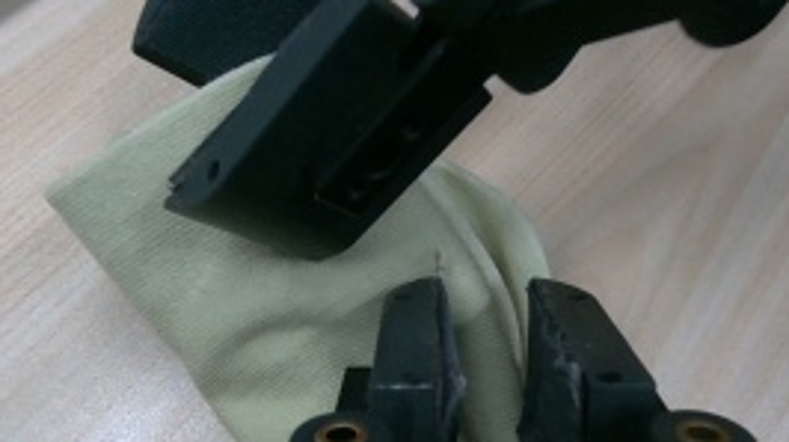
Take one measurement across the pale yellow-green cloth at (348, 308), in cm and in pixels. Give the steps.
Actual span: about 6.0 cm
Endpoints: (217, 410), (495, 194)
Span in pixels = sqrt((495 - 217)^2 + (410 - 194)^2) = 352 px
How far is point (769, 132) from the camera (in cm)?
16.1
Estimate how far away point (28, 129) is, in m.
0.138
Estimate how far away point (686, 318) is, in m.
0.141
